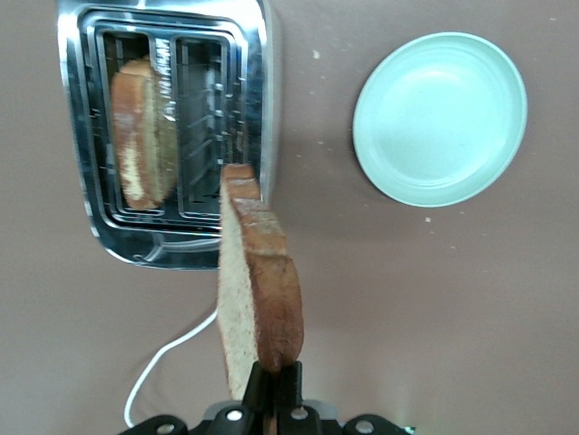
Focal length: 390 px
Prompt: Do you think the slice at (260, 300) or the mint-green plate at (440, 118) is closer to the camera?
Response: The slice

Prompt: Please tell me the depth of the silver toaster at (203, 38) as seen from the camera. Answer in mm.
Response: ~280 millimetres

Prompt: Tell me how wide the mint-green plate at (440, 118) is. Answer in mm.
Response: ~198 millimetres

